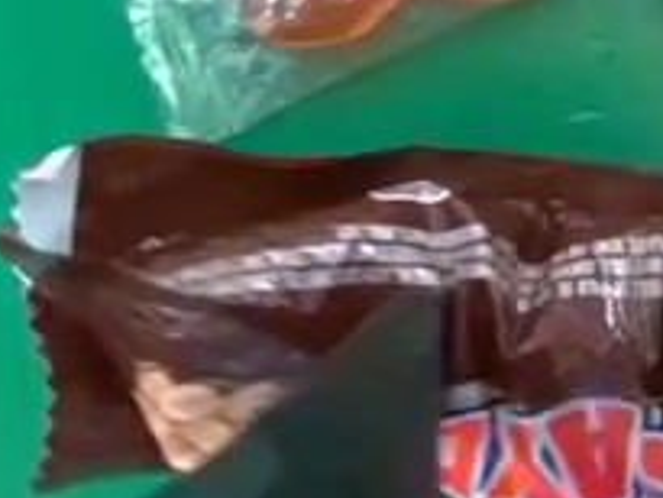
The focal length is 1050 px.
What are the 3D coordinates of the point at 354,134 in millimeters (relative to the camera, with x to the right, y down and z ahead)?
(3, -14, 126)

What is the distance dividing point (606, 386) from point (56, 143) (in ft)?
0.24

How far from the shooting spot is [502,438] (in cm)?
10.5

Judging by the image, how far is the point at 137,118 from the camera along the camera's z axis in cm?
13.1

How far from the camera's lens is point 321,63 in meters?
0.12

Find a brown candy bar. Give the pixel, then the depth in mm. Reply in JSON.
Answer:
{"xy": [467, 344], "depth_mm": 102}

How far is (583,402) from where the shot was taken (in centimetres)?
10.2

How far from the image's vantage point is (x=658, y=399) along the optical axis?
0.333 ft

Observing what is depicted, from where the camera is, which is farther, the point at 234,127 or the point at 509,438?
the point at 234,127

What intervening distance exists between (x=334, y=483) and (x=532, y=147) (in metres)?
0.07

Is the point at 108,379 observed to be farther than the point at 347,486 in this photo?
Yes

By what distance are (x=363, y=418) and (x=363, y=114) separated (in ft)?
0.19

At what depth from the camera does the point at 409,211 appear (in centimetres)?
10.5

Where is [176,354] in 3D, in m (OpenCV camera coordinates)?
(-0.015, 0.010, 0.109)

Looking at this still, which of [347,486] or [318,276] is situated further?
[318,276]

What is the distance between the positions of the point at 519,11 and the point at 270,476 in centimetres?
7.3

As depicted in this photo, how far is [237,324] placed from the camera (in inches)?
4.25

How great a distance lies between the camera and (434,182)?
10.7cm
